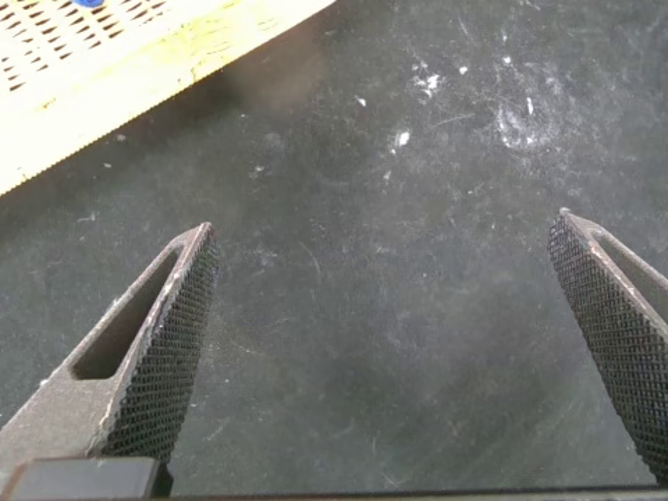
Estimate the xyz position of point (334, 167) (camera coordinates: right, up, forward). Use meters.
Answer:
(0.001, 0.052, 0.283)

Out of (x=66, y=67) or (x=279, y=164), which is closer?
(x=66, y=67)

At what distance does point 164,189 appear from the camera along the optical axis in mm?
262

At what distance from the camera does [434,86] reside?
30.1 centimetres

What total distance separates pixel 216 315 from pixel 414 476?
0.157 metres

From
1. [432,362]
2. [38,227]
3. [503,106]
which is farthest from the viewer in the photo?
[503,106]

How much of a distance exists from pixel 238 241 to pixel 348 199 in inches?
2.84

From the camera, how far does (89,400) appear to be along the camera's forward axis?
73 mm

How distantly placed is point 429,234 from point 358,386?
10.6cm

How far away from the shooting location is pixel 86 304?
0.819 ft

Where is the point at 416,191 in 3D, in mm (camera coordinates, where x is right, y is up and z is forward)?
(54, 39, 293)

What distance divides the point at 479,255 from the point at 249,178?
15.7cm

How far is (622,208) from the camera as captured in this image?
0.324 metres

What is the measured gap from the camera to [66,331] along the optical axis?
0.247 m

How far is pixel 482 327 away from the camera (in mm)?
294

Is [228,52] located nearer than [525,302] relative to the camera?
Yes

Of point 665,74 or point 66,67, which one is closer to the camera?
point 66,67

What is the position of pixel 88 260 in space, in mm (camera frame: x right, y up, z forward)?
(-136, -6, 251)

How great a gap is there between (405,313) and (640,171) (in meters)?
0.216

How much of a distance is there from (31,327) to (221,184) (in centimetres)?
12.7

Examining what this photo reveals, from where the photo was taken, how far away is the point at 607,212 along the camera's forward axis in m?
0.321

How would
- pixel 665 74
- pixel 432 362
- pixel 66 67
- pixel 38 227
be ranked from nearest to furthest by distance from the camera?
pixel 66 67 → pixel 38 227 → pixel 432 362 → pixel 665 74

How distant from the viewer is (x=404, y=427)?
0.913ft
